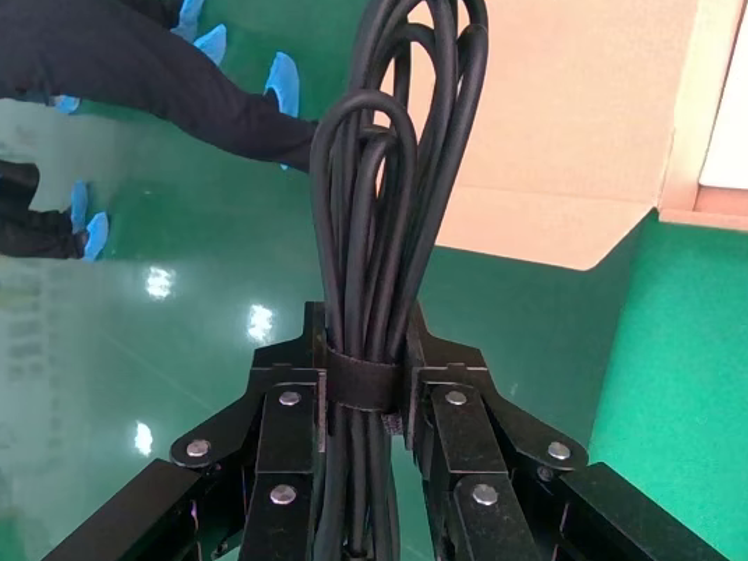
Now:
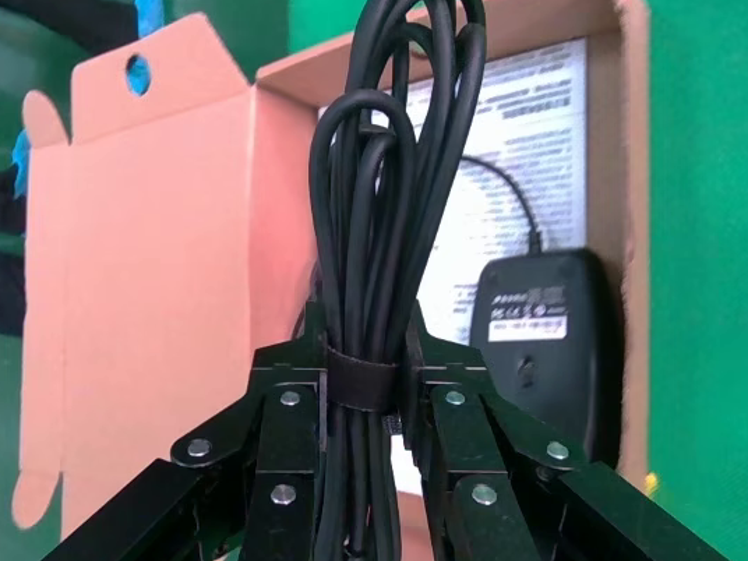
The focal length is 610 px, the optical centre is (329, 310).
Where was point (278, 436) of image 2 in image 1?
on the gripper
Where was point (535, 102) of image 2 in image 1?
out of view
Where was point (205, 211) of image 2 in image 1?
out of view
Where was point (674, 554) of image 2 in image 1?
on the gripper
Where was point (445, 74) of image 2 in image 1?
moved
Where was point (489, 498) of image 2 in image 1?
on the gripper
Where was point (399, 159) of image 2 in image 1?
moved
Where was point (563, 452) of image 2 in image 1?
on the gripper
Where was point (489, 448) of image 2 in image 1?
on the gripper
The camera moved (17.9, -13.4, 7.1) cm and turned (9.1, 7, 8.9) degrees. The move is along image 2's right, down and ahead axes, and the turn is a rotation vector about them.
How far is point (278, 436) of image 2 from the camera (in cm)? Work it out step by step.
Match in image 1: it moves with the camera, so can't triangulate
Depth ≈ 11.1 cm
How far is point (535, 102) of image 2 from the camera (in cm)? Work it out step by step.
Match in image 1: out of view, so can't triangulate
Depth ≈ 25.6 cm
